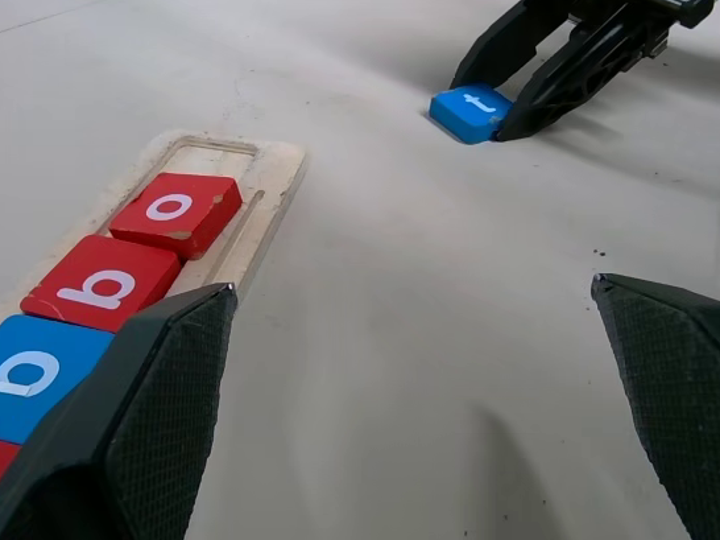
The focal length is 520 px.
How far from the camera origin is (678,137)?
230 millimetres

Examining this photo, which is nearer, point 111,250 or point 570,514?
point 570,514

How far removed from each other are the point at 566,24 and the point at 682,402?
292mm

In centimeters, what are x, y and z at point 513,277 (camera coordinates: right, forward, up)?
(4.9, 16.4, -0.2)

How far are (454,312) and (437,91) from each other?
5.52 inches

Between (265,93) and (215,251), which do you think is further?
(265,93)

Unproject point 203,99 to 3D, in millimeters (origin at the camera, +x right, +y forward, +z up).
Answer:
(-70, 236, 77)

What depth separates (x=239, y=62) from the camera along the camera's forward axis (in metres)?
0.264

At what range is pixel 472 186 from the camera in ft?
0.650

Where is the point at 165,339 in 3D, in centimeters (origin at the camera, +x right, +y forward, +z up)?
(-2.7, 7.3, -1.0)

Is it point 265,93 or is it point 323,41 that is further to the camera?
point 323,41

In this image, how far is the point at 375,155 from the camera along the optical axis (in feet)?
0.692

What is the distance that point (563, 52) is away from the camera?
0.689 feet

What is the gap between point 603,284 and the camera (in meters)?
0.100

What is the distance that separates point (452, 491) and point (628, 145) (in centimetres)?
17.9

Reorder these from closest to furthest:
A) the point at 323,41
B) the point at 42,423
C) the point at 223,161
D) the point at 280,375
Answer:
the point at 42,423 < the point at 280,375 < the point at 223,161 < the point at 323,41

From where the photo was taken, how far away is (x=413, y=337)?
14.6cm

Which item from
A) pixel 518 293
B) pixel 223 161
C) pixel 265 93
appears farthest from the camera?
pixel 265 93

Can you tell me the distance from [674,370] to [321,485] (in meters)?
0.076

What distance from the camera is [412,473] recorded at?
0.389ft

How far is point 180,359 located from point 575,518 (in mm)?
91

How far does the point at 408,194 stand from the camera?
19.3cm

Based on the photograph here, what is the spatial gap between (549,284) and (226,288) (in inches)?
4.15
